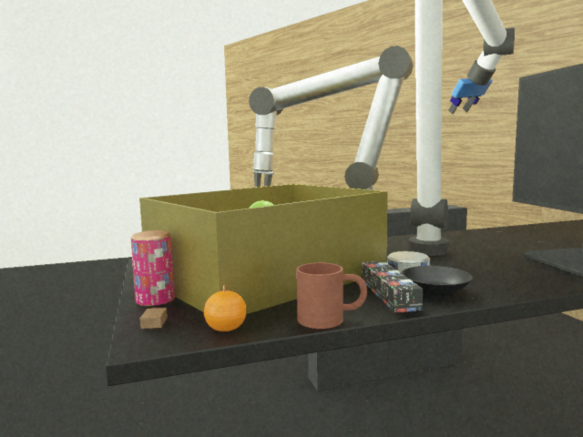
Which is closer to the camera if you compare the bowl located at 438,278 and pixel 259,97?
the bowl located at 438,278
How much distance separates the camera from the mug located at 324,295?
roughly 652mm
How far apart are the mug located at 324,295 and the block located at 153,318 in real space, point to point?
roughly 258mm
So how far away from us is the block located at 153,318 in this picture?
roughly 672mm
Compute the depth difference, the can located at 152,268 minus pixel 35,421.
roughly -1266mm
